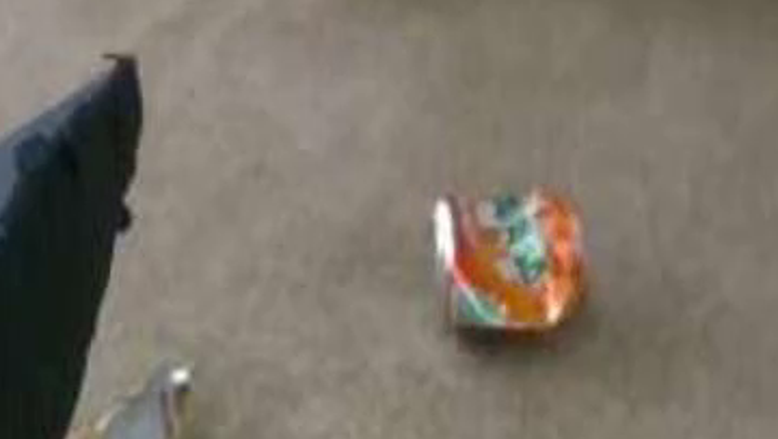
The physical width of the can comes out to 9.3 centimeters.
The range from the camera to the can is 68.1 centimeters.
